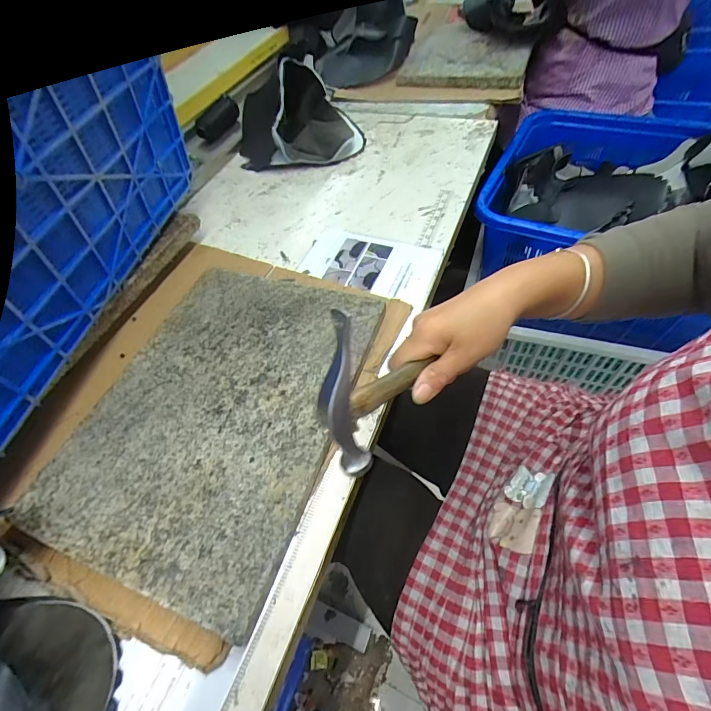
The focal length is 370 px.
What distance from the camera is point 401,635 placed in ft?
1.297

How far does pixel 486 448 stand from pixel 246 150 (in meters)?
0.769

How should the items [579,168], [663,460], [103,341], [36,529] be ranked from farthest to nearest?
[579,168] → [103,341] → [36,529] → [663,460]

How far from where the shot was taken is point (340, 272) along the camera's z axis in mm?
585

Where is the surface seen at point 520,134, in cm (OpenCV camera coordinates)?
(43.4, -58.0, 96.8)

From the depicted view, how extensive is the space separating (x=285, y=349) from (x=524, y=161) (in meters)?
0.840

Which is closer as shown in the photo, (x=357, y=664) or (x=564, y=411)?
(x=564, y=411)

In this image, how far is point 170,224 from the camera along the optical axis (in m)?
0.616

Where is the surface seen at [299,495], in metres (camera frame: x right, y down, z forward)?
(-0.056, 0.140, 0.369)

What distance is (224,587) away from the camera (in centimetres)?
33.0

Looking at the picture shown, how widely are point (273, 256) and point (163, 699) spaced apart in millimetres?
558

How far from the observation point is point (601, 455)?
241 mm

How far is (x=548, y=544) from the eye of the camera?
333mm

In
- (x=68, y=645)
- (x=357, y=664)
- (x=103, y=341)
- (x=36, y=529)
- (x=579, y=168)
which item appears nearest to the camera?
(x=68, y=645)

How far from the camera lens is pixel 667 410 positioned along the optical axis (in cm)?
20.6

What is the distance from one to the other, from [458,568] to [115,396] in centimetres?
45.2

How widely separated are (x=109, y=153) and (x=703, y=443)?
637 millimetres

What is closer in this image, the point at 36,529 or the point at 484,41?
the point at 36,529

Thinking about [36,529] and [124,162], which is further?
[124,162]

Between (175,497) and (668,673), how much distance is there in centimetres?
39.1

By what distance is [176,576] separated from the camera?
0.339m

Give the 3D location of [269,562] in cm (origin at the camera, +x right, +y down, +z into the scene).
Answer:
(-7.9, 18.9, 33.7)

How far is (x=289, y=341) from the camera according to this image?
1.583 feet
